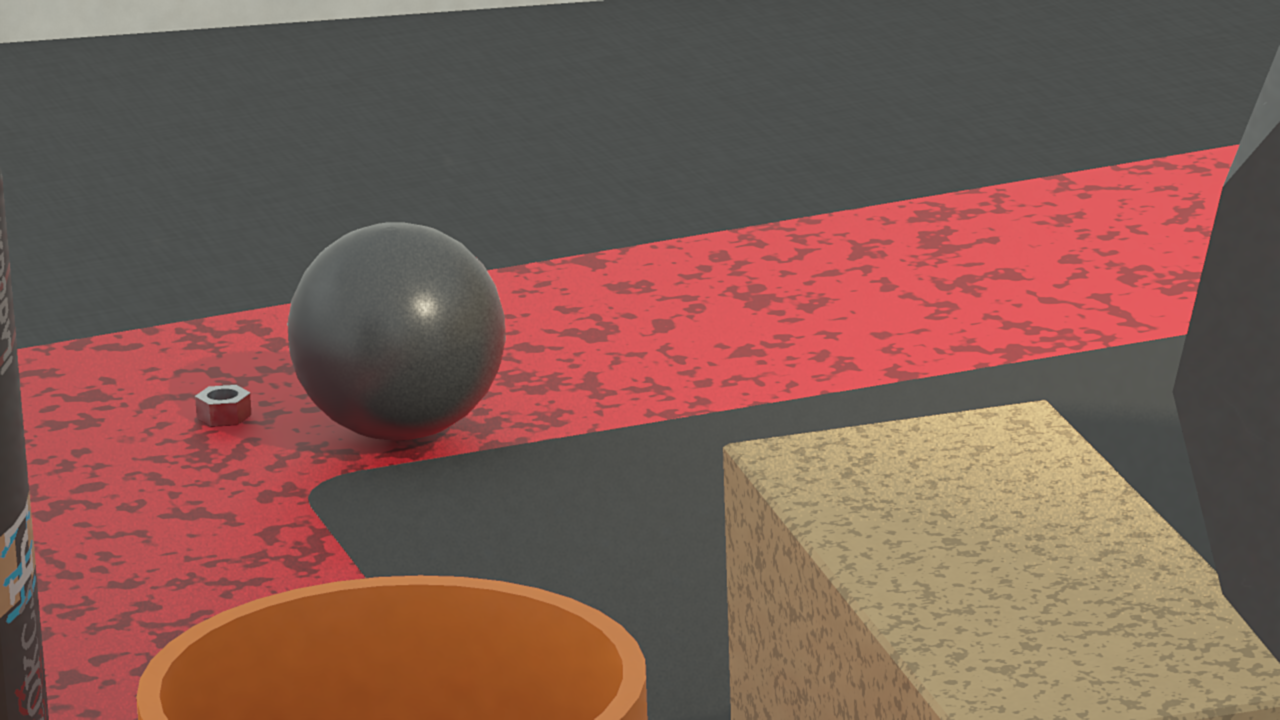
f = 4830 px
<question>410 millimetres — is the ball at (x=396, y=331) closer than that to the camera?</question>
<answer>no</answer>
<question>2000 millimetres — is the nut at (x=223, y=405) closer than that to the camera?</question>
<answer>yes</answer>
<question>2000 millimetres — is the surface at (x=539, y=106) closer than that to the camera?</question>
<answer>no</answer>
